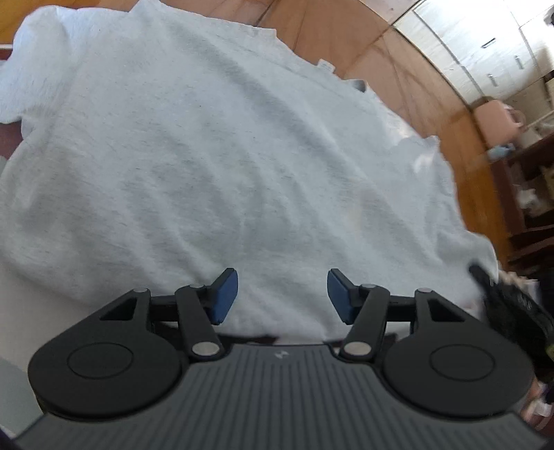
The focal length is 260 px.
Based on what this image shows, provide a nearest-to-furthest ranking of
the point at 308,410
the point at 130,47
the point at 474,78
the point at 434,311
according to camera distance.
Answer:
the point at 308,410
the point at 434,311
the point at 130,47
the point at 474,78

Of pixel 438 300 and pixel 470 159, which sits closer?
pixel 438 300

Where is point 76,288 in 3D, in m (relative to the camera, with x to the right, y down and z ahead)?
(-0.143, 0.048, 0.134)

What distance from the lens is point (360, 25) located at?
0.617 m

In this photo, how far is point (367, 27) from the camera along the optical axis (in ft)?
2.092

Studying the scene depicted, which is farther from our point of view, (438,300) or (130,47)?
(130,47)

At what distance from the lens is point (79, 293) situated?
0.135 metres

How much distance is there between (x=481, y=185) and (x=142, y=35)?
1.005 m

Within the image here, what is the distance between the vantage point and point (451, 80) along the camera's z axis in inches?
37.35

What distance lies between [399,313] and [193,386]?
3.00 inches

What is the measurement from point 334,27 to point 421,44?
0.688 meters

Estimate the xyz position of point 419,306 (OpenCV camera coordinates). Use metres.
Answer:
(0.048, 0.030, 0.078)

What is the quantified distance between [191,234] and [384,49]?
0.787 meters

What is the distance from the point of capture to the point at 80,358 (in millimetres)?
46

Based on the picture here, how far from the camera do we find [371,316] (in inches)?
3.03

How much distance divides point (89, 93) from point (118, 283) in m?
0.180

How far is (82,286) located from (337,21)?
2.468ft

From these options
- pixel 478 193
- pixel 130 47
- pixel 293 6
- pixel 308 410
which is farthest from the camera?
pixel 478 193

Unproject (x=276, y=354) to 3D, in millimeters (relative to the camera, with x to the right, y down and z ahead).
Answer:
(-1, 34, 59)

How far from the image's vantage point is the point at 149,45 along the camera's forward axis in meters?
0.221

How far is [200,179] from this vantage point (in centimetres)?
19.7

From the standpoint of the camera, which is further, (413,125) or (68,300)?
(413,125)

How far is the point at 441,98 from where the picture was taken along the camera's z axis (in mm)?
780
